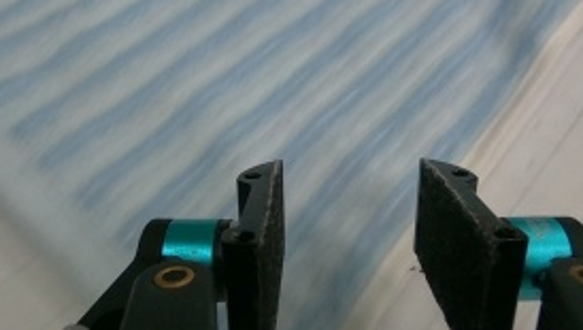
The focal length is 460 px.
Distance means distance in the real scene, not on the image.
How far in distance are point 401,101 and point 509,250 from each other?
0.111 m

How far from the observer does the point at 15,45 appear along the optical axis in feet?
0.616

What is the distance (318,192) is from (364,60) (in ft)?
0.213

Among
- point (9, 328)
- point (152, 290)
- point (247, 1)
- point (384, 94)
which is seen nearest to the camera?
point (152, 290)

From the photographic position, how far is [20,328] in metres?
0.126

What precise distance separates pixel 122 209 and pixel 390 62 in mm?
114

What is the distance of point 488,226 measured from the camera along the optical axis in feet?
0.241

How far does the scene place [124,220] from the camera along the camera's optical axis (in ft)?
0.474

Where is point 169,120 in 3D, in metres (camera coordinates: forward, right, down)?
(0.167, -0.043, -0.016)

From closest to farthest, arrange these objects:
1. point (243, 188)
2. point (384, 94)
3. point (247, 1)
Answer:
point (243, 188) < point (384, 94) < point (247, 1)

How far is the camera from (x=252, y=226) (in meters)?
0.077

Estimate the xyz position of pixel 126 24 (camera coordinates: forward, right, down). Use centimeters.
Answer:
(19.5, -6.8, -5.8)

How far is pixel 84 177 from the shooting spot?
153mm

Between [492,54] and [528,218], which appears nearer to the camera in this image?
[528,218]

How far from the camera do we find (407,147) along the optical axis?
16.1cm

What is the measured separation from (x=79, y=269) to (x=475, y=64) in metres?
0.161

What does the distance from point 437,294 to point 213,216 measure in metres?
0.076

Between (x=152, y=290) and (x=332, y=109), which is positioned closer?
(x=152, y=290)

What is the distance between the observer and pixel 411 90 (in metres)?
0.176

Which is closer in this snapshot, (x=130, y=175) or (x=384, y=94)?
(x=130, y=175)

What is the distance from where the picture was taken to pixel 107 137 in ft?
0.531

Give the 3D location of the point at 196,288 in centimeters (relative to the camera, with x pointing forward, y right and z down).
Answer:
(6.5, -1.3, 1.8)

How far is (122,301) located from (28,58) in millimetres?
150
